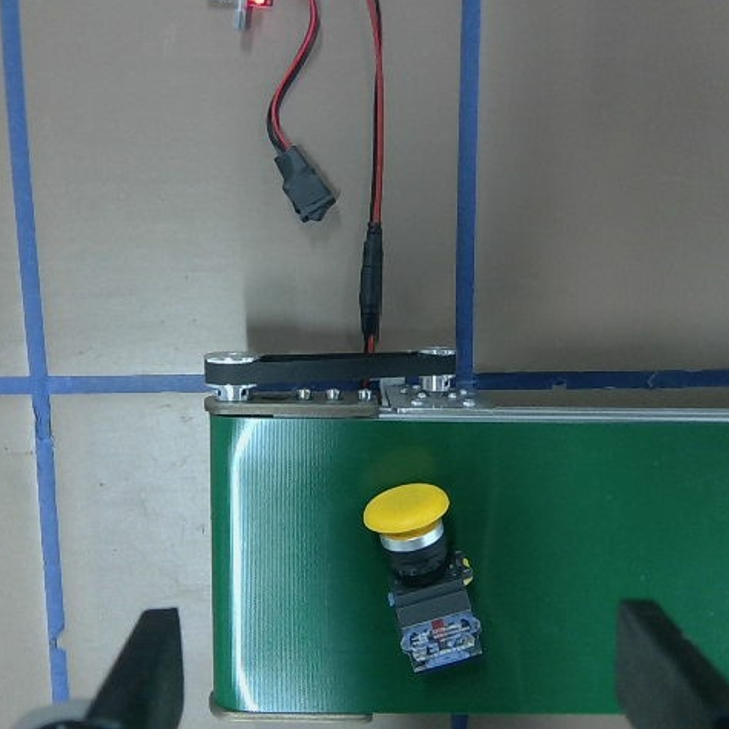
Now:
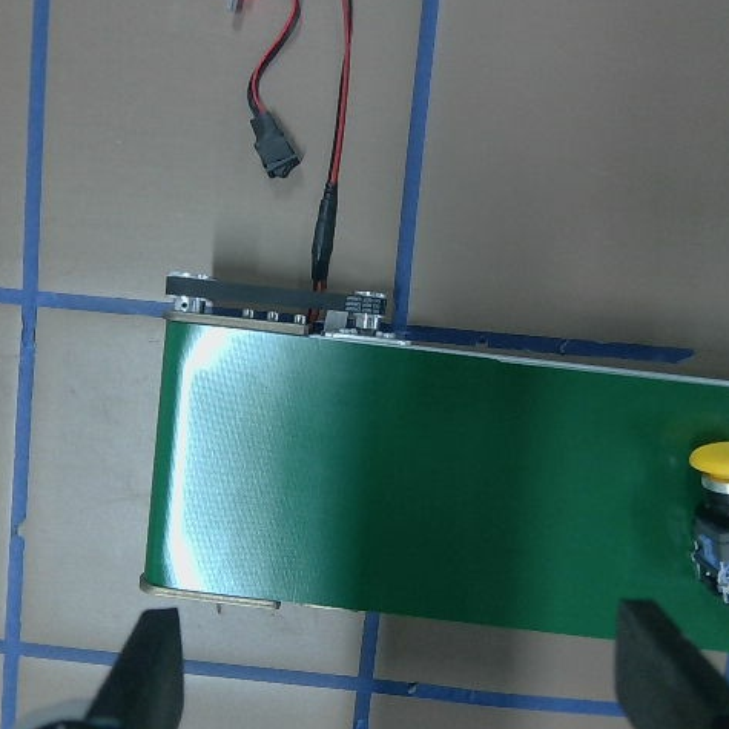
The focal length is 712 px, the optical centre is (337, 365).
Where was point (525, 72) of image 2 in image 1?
[587, 71]
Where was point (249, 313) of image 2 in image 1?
[303, 395]
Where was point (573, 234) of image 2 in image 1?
[654, 252]
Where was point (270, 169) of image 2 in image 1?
[304, 214]
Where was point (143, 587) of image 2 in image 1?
[214, 710]
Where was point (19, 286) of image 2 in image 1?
[25, 373]
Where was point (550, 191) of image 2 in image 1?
[624, 205]
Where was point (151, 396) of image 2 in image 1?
[190, 480]
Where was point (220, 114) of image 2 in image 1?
[236, 153]
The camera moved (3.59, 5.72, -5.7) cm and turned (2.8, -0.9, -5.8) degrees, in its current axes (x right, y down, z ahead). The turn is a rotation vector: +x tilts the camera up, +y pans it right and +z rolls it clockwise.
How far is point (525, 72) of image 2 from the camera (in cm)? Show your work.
Same point in image 1: (587, 71)
Lens distortion: small
With the camera's turn undone = (587, 71) rotated by (-2.8, 0.9, 5.8) degrees = (621, 136)
Parallax in x = 621 - 525 = 96 px
Pixels from centre = 621 - 337 = 284 px
Depth = (focal length × move right - pixels from centre × move ahead) / parallax = (712 × 3.59 - 284 × (-5.7)) / 96 = (2556.08 - (-1618.8)) / 96 = 4174.88 / 96 = 43.5 cm
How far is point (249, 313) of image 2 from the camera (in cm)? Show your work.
Same point in image 1: (303, 395)
Lens distortion: small
With the camera's turn undone = (303, 395) rotated by (-2.8, 0.9, 5.8) degrees = (309, 427)
Parallax in y = 427 - 313 = 114 px
Pixels from centre = 427 - 365 = 62 px
Depth = (focal length × move down - pixels from centre × move ahead) / parallax = (712 × 5.72 - 62 × (-5.7)) / 114 = (4072.64 - (-353.4)) / 114 = 4426.04 / 114 = 38.8 cm
